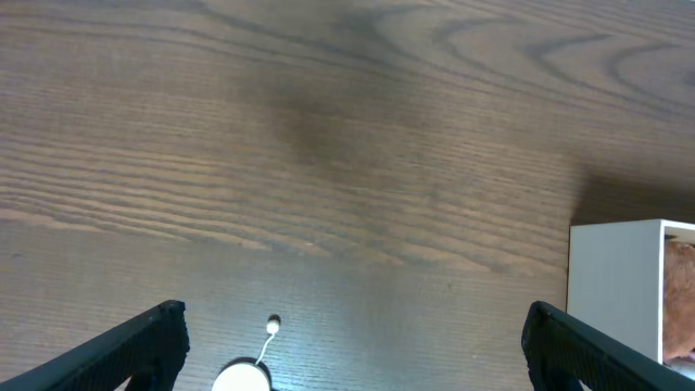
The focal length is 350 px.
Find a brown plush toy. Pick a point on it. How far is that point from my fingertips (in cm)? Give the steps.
Where the fingertips would meet: pixel (346, 321), depth: about 9.5 cm
Brown plush toy: pixel (679, 262), depth: about 28.9 cm
Forward = object depth - fingertip depth = 28.9 - 9.5 = 19.4 cm
Right of the fingertips: about 27.3 cm
Down from the fingertips: about 2.1 cm
Straight-line distance = sqrt(forward^2 + right^2 + down^2) = sqrt(19.4^2 + 27.3^2 + 2.1^2) = 33.6 cm
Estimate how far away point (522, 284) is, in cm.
35.7
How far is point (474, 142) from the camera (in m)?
0.375
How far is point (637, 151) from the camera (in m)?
0.392
